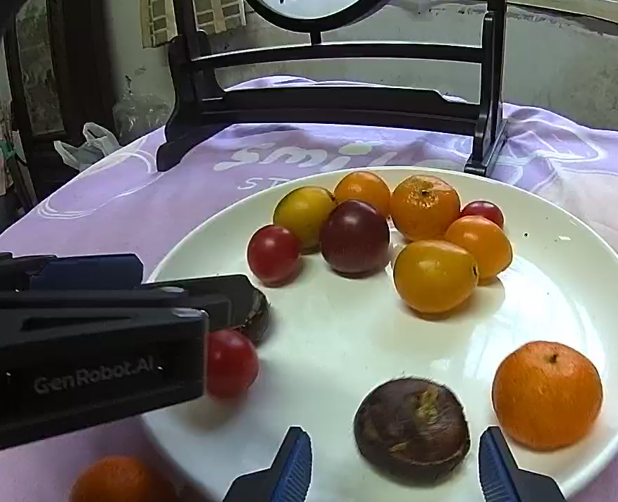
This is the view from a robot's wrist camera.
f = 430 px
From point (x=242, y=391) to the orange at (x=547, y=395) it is 12.4 cm.
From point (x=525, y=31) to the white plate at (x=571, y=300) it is 83.3 cm.
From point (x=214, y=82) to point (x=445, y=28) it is 62.0 cm.
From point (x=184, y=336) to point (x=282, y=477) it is 4.0 cm.
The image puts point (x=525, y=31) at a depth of 77.8 cm.
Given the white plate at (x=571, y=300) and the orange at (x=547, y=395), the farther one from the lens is the white plate.
